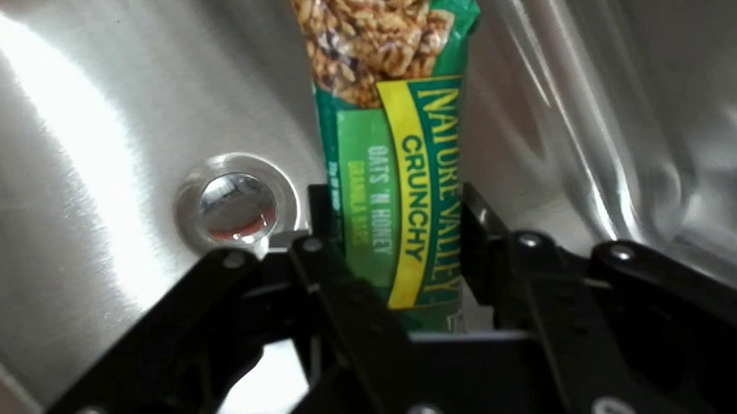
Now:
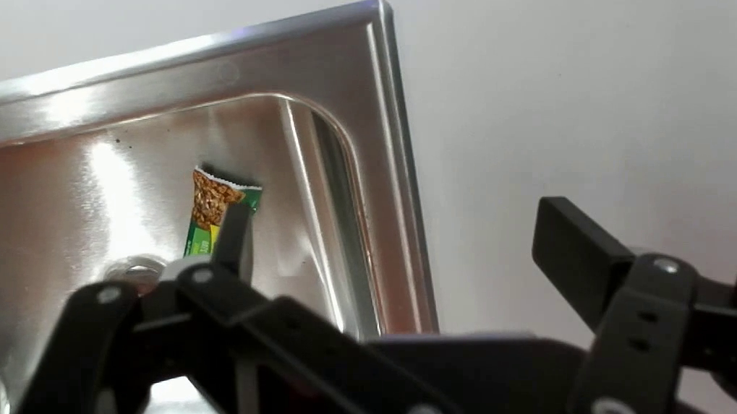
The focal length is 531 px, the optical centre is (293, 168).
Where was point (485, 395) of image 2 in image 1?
on the gripper
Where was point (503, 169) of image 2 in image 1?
out of view
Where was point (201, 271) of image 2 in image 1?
on the gripper
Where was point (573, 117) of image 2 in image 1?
out of view
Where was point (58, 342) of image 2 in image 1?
on the gripper
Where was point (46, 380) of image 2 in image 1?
on the gripper
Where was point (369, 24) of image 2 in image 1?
out of view
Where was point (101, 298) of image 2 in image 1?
on the gripper
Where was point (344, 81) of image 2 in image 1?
out of view
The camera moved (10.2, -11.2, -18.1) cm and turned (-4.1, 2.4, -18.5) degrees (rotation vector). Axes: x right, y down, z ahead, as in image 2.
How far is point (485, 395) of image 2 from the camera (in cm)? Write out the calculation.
In image 1: it moves with the camera, so can't triangulate
Estimated depth ≈ 8.4 cm
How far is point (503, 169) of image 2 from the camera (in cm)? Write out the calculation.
In image 1: out of view, so can't triangulate
Estimated depth ≈ 29.9 cm
